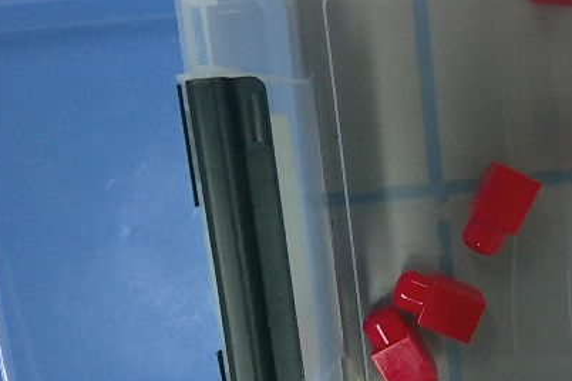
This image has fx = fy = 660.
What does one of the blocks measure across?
About 3.4 cm.
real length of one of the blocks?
About 5.8 cm.
